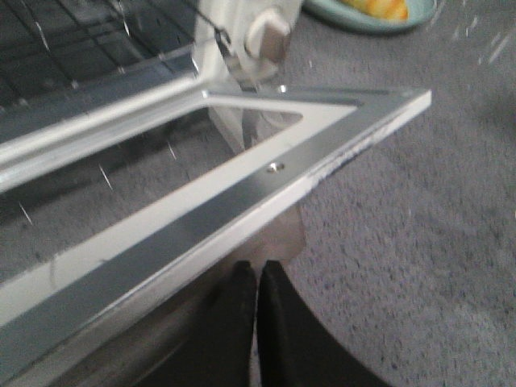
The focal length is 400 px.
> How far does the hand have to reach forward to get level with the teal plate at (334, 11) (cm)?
Roughly 35.0 centimetres.
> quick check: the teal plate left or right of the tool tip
Right.
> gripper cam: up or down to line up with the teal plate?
Up.
